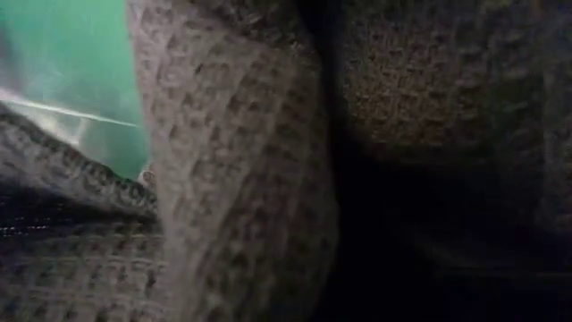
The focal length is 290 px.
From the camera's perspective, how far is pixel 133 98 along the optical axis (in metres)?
0.138

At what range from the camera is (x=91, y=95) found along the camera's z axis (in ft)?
0.465

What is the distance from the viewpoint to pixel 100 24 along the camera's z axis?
0.446 feet

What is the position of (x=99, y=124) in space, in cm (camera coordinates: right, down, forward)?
(-9.4, -1.9, 14.3)

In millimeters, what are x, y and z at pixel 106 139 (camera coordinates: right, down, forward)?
(-91, -12, 143)

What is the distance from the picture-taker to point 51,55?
0.143 meters

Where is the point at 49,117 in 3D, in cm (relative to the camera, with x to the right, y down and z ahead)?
(-12.3, -2.4, 14.7)

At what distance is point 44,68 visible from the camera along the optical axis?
0.474 feet

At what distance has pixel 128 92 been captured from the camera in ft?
0.452

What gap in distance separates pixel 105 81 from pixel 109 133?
0.082ft

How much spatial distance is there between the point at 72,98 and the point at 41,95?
1.8 cm

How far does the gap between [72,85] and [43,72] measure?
0.018m

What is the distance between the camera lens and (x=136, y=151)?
14.0 centimetres

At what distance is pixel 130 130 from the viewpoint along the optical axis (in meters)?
0.140

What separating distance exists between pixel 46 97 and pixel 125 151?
5.2 cm

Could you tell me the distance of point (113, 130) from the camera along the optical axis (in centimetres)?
14.2
